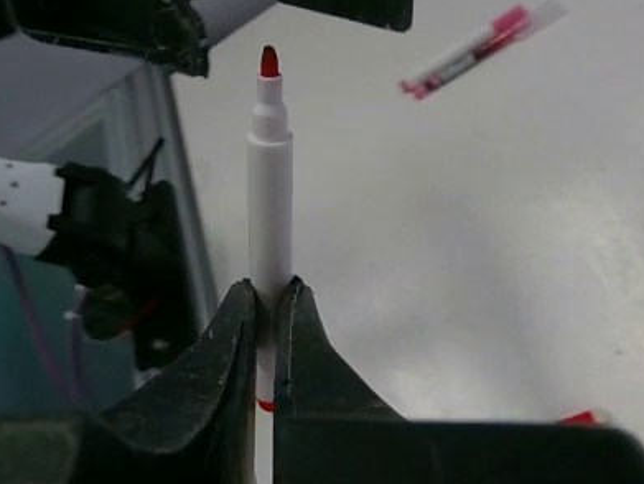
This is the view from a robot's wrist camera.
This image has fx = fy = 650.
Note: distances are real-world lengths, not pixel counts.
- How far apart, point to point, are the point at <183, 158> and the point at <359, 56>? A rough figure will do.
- 219 millimetres
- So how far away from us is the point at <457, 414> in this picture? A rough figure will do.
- 460 millimetres
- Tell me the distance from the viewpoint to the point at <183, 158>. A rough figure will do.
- 697 millimetres
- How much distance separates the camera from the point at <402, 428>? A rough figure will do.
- 34 millimetres
